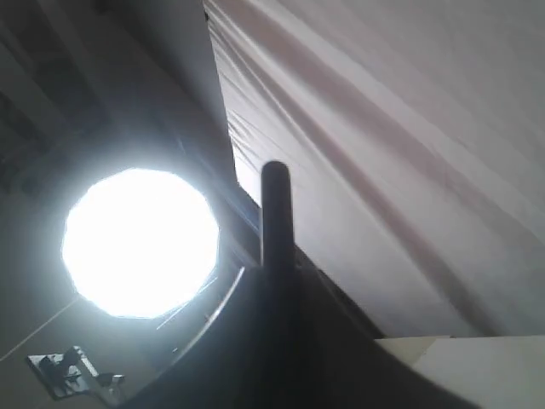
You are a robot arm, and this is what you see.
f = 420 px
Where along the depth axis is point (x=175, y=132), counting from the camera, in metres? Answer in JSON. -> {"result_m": 3.75}
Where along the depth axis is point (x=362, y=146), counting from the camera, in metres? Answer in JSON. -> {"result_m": 0.88}
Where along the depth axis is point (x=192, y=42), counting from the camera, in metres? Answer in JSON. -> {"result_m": 2.23}
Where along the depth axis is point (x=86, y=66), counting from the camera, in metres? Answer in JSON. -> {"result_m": 3.14}
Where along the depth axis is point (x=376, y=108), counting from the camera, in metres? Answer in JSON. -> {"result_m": 0.74}
